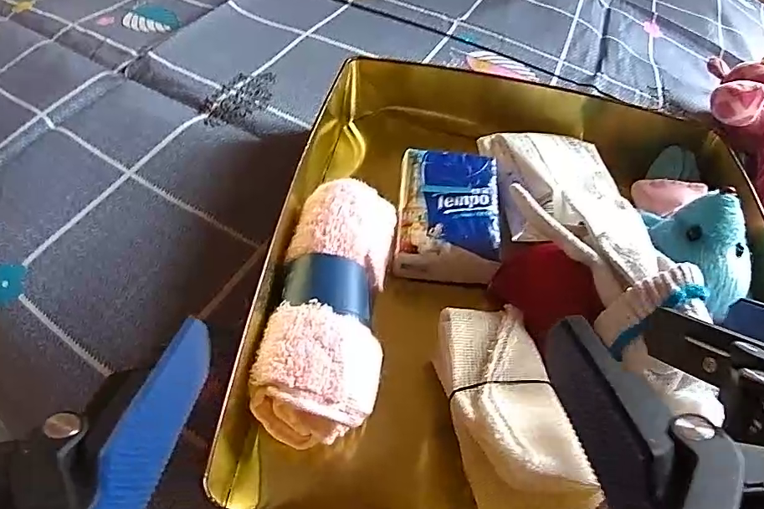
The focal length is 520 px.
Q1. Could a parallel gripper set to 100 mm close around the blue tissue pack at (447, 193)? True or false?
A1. true

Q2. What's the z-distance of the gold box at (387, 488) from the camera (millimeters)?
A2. I'd estimate 183 mm.

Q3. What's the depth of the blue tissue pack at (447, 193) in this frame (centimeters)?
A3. 26.8 cm.

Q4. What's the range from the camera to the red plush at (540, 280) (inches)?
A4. 9.3 in, roughly.

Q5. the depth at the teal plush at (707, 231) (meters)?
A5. Its depth is about 0.223 m.

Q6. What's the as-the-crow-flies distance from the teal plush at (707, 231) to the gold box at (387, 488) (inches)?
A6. Best guess: 7.8 in.

